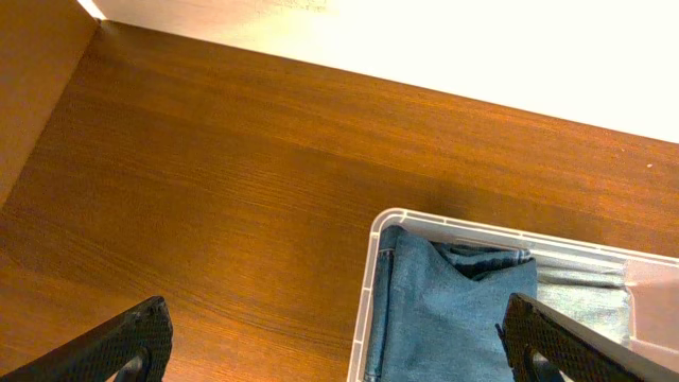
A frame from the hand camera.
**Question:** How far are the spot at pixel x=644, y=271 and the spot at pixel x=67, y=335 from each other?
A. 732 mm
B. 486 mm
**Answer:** A

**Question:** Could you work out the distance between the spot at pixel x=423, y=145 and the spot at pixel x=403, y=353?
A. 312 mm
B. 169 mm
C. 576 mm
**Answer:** A

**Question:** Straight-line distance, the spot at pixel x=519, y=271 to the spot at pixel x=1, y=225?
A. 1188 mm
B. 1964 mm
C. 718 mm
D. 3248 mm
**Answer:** C

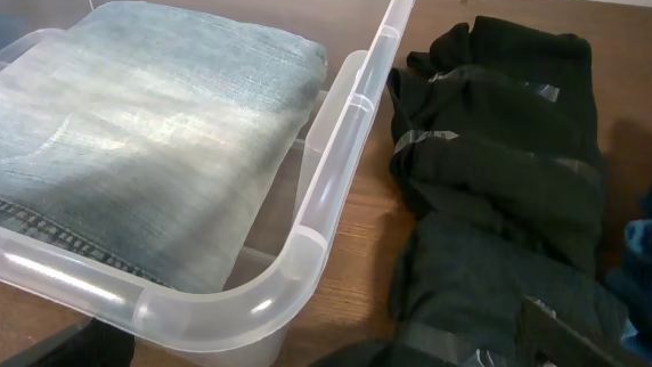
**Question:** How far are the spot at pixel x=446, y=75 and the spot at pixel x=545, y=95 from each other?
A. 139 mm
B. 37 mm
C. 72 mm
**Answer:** C

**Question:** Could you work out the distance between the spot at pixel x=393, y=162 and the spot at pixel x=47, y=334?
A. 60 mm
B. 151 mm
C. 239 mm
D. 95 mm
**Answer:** C

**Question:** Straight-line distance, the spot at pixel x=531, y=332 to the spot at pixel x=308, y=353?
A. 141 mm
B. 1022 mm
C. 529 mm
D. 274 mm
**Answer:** A

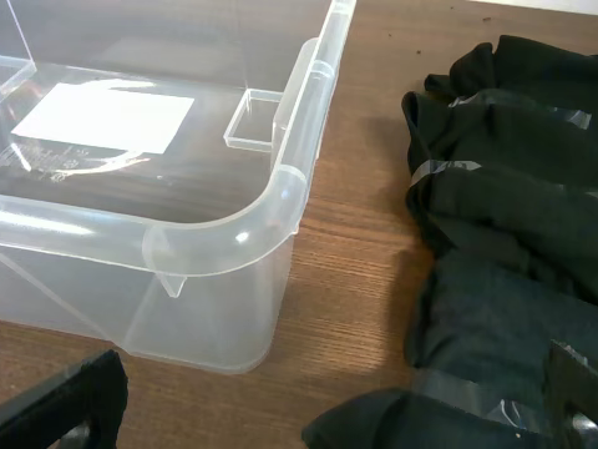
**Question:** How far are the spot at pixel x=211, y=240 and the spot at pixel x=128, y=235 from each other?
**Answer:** 26 mm.

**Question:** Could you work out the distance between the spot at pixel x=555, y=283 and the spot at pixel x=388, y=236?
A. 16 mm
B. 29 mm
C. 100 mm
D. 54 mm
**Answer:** C

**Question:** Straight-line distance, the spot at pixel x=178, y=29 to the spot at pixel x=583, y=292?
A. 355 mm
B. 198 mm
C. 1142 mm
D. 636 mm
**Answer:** A

